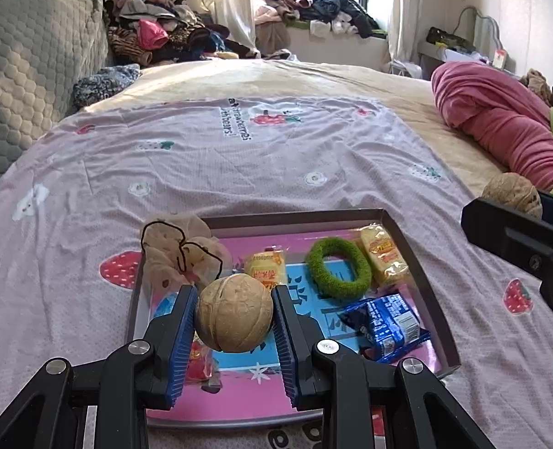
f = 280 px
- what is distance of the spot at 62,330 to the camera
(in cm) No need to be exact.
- It's roughly 22 centimetres from the lens.
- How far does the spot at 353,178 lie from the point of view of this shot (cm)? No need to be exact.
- Estimated at 45 centimetres.
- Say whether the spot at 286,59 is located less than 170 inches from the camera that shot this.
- yep
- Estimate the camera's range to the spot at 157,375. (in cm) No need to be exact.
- Its depth is about 7 centimetres.
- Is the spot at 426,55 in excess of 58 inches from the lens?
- yep
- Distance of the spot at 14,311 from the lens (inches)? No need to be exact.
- 8 inches or so.
